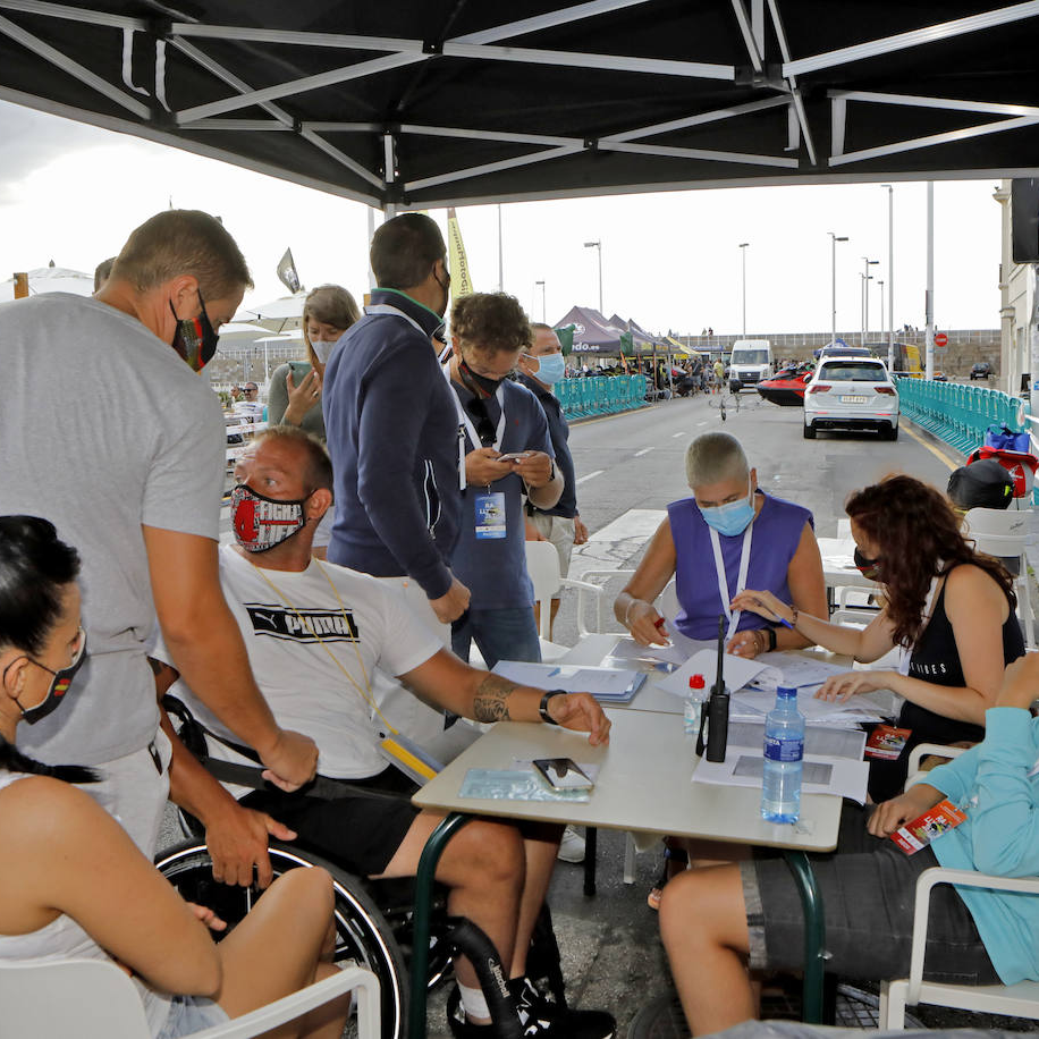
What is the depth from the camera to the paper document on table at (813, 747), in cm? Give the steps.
Opposite edges: (729, 733), (864, 745)
Physical size across the view ≈ 33.4 cm
Size in pixels = √((864 - 729)² + (745 - 733)²) = 136 px
Focal length ≈ 1130 px
Distance from the camera = focal length × physical size / size in pixels = 1130 × 33.4 / 136 = 277.5 cm
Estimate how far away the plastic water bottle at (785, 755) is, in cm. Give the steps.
Opposite edges: (788, 686), (781, 823)
Physical size across the view ≈ 28.6 cm
Size in pixels = √((788 - 781)² + (823 - 686)²) = 137 px
Distance from the camera = focal length × physical size / size in pixels = 1130 × 28.6 / 137 = 235.9 cm
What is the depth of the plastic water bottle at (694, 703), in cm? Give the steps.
Opposite edges: (699, 674), (690, 737)
Physical size across the view ≈ 16.1 cm
Size in pixels = √((699 - 690)² + (737 - 674)²) = 64 px
Distance from the camera = focal length × physical size / size in pixels = 1130 × 16.1 / 64 = 284.3 cm
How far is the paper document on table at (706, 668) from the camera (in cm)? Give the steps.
Opposite edges: (668, 675), (766, 667)
Physical size across the view ≈ 29.1 cm
Size in pixels = √((766 - 668)² + (675 - 667)²) = 98 px
Distance from the camera = focal length × physical size / size in pixels = 1130 × 29.1 / 98 = 335.5 cm
